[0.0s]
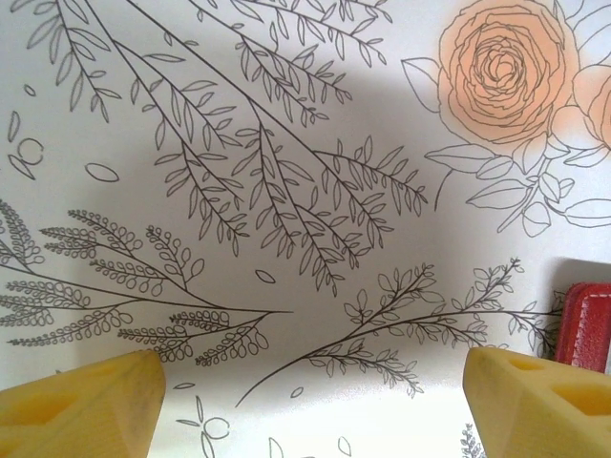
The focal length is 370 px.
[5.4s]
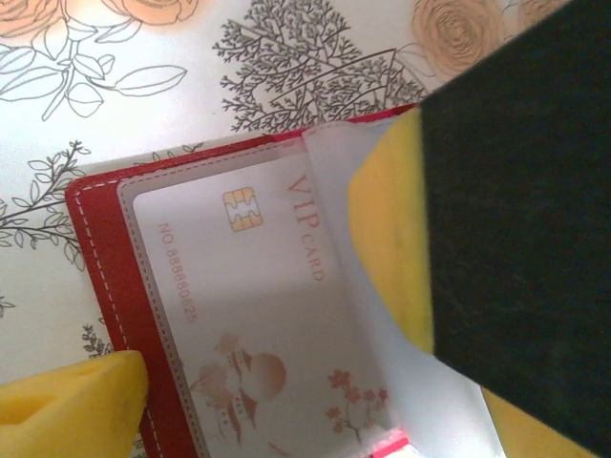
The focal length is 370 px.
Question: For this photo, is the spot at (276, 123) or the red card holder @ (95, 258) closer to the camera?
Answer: red card holder @ (95, 258)

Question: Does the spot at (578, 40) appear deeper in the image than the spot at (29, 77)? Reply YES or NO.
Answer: NO.

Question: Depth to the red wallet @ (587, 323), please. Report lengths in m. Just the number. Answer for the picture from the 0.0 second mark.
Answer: 0.101

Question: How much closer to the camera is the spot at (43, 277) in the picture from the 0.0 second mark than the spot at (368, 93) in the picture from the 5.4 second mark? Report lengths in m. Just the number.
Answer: 0.035

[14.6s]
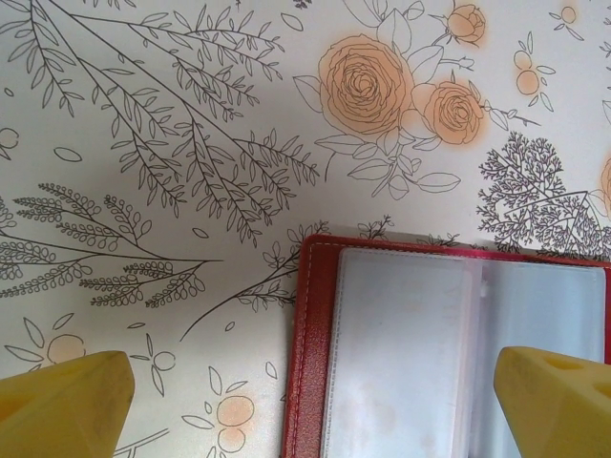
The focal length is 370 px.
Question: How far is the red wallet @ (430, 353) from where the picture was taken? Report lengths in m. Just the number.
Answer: 0.143

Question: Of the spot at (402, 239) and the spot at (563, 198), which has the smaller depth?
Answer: spot at (402, 239)

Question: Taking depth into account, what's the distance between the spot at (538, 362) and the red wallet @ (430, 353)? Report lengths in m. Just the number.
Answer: 0.067

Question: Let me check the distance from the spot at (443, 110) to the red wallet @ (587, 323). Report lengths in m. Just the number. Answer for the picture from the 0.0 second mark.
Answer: 0.071

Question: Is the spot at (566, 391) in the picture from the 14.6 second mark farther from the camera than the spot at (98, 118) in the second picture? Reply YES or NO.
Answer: NO.

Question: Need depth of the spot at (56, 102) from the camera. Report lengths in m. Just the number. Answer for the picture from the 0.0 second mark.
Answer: 0.087

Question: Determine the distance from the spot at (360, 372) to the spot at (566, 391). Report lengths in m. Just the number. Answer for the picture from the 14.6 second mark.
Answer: 0.076

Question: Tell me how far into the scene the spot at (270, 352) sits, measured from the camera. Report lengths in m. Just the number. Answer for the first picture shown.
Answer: 0.100

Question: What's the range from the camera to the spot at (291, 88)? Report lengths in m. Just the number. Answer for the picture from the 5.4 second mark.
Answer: 0.120

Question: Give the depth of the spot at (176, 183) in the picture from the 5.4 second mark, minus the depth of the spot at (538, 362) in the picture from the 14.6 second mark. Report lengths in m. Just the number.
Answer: 0.023

